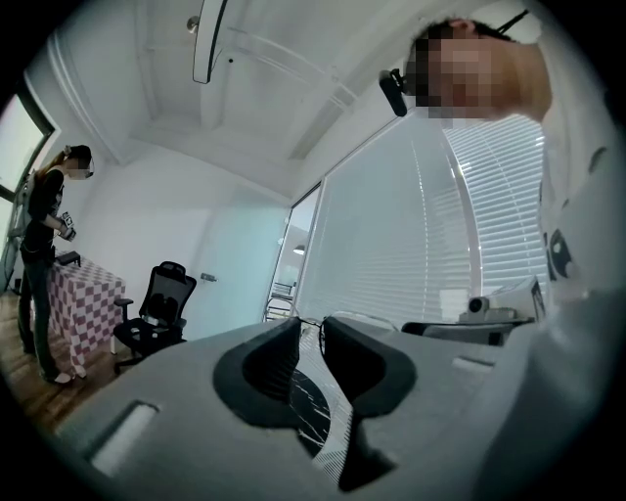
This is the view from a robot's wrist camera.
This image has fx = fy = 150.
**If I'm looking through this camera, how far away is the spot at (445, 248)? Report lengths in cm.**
40.2 cm

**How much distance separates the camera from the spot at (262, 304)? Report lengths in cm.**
188.9 cm

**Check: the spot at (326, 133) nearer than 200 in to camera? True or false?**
true

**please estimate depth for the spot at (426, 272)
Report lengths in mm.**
437 mm

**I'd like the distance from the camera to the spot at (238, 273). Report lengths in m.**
1.811 m

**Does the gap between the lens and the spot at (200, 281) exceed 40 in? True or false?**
true

